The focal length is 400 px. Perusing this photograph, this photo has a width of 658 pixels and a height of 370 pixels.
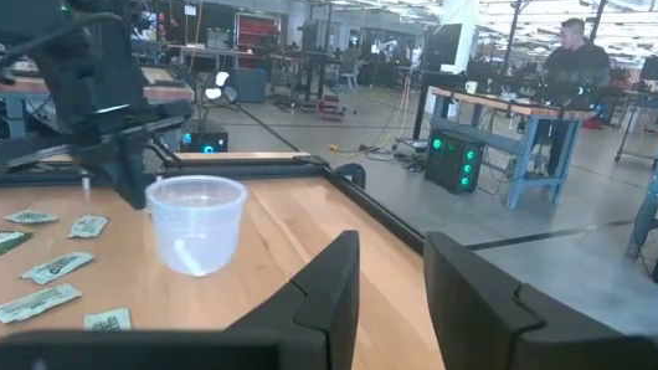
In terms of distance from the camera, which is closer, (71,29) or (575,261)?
(71,29)

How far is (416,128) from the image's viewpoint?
425.0 cm

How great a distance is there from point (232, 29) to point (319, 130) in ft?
5.691

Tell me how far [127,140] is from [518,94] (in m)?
3.500

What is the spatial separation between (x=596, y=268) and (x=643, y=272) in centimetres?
31.3

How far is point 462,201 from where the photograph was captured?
3266mm

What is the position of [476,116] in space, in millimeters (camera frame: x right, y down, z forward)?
(1340, -627, 3617)

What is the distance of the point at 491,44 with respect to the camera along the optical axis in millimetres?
4161

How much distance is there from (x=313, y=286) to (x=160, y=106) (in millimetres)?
420

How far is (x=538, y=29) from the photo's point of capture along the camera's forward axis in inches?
163.68

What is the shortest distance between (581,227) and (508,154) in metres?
0.805

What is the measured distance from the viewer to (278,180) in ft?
2.601

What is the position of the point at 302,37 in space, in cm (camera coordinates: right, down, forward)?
(-33.4, -186.3, 515.0)

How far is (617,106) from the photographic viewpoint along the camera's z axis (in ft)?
15.266

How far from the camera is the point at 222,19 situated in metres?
4.862

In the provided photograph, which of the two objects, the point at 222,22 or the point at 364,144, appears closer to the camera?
the point at 364,144

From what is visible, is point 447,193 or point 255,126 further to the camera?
point 255,126

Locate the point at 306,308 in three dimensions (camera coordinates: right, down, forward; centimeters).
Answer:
(-0.4, 2.0, 6.5)

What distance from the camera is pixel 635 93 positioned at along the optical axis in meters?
4.246

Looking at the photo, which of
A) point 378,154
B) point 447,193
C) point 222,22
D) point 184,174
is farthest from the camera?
point 222,22

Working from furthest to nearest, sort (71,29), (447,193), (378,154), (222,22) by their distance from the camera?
1. (222,22)
2. (378,154)
3. (447,193)
4. (71,29)

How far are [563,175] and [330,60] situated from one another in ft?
10.181

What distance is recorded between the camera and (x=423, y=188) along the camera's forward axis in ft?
11.472
